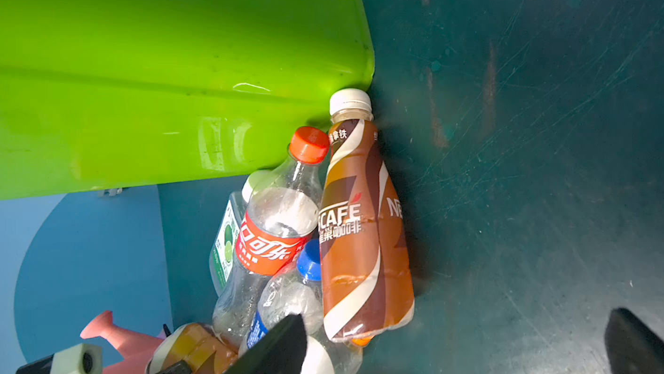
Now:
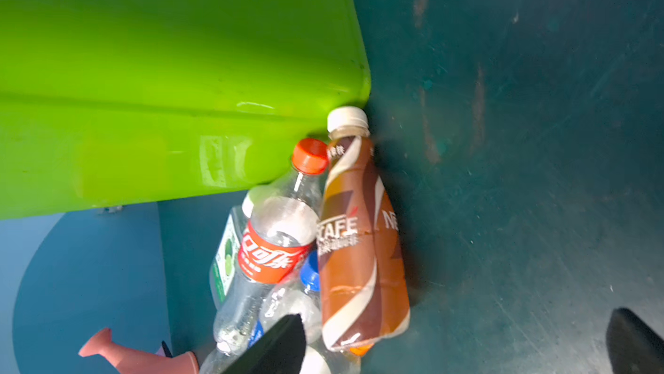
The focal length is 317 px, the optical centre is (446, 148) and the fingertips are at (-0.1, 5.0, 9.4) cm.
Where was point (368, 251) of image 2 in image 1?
[371, 240]
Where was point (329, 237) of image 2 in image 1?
[331, 224]
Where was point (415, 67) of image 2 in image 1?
[422, 47]
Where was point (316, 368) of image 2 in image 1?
[317, 358]
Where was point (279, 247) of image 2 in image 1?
[276, 238]
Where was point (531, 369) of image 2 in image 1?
[541, 364]
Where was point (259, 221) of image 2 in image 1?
[256, 211]
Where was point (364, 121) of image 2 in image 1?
[368, 104]
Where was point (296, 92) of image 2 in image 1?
[296, 72]
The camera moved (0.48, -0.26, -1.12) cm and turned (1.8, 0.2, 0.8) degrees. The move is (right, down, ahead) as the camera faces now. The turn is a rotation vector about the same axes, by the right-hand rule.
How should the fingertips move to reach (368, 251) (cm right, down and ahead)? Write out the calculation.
Match in image 1: (371, 240)
Lens distortion: small
Corrected for the turn = (371, 240) rotated by (-1.8, -0.2, -0.8) degrees = (370, 252)
Parallax in x = 370 − 368 = 2 px, too small to triangulate
Estimated depth ≈ 21.2 cm
Right of the camera ≈ -5.2 cm
Down from the camera ≈ 6.5 cm
From the fingertips = (right, down, depth) − fingertips = (-5.2, 6.5, 21.2) − (-0.1, 5.0, 9.4) = (-5.1, 1.5, 11.8) cm
Between the fingers? no
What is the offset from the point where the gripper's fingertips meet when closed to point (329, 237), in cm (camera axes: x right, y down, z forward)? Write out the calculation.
Match in image 1: (331, 224)
Lens distortion: small
Corrected for the turn = (331, 224) rotated by (-1.8, -0.2, -0.8) degrees = (330, 236)
Parallax in x = 330 − 329 = 1 px, too small to triangulate
Estimated depth ≈ 21.7 cm
Right of the camera ≈ -8.0 cm
Down from the camera ≈ 5.7 cm
From the fingertips = (right, down, depth) − fingertips = (-8.0, 5.7, 21.7) − (-0.1, 5.0, 9.4) = (-7.9, 0.7, 12.3) cm
Between the fingers? no
